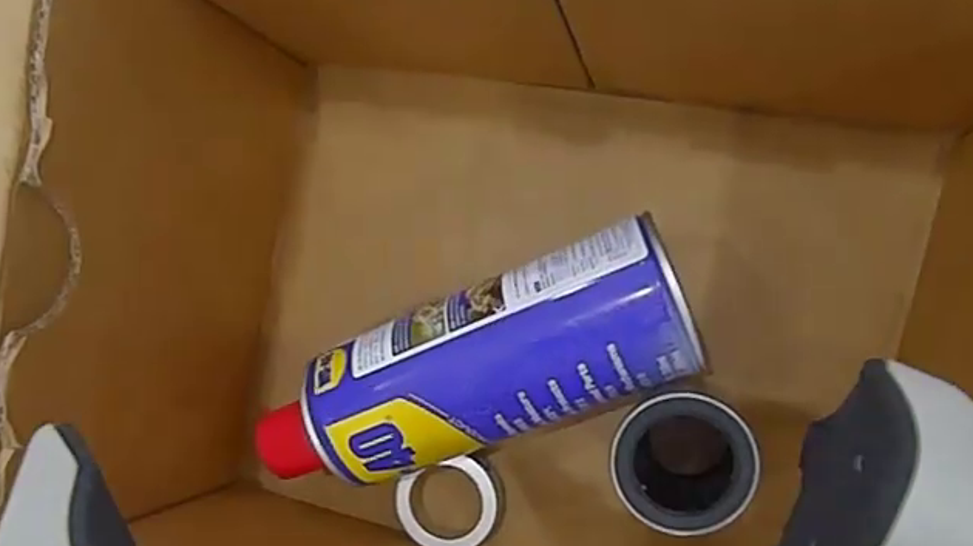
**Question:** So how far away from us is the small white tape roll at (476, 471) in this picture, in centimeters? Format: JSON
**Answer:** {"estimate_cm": 34.1}

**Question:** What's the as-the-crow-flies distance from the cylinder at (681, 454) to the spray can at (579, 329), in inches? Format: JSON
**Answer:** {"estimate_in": 2.5}

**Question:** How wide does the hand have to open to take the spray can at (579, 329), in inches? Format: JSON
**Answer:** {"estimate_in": 2.4}

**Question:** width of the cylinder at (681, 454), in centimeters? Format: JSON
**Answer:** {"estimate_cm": 5.1}

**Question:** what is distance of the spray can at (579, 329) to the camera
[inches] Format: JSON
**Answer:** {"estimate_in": 10.6}

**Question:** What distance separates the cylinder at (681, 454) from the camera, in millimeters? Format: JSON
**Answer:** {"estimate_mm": 280}

